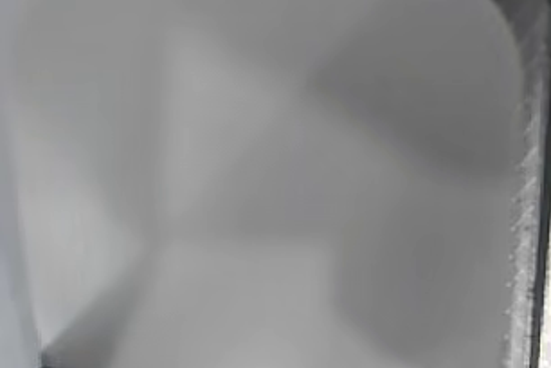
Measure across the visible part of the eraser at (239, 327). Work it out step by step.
Actual size: about 5.9 cm
Edge pixels: (42, 327), (496, 327)
Apparent size = 496 - 42 = 454 px
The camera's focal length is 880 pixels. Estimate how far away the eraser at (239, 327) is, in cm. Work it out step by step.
Distance from the camera = focal length * actual size / apparent size = 880 * 5.9 / 454 = 11.4 cm
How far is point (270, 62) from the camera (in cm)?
10.1
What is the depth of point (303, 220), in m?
0.107
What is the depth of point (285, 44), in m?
0.101
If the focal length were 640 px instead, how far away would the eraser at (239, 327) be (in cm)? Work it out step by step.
Distance from the camera = focal length * actual size / apparent size = 640 * 5.9 / 454 = 8.3 cm
